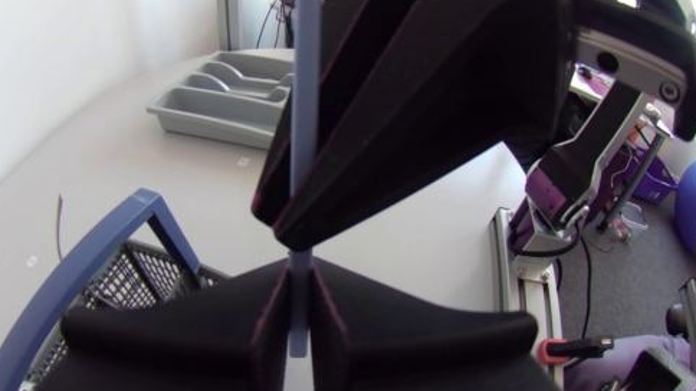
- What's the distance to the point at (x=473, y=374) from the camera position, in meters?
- 0.040 m
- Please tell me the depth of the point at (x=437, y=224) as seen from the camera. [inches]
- 17.8 in
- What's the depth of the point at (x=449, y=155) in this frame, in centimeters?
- 8.0 cm
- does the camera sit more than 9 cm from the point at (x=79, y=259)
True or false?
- true
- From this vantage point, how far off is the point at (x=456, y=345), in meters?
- 0.040 m
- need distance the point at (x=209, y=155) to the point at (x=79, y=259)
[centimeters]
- 41.0 cm
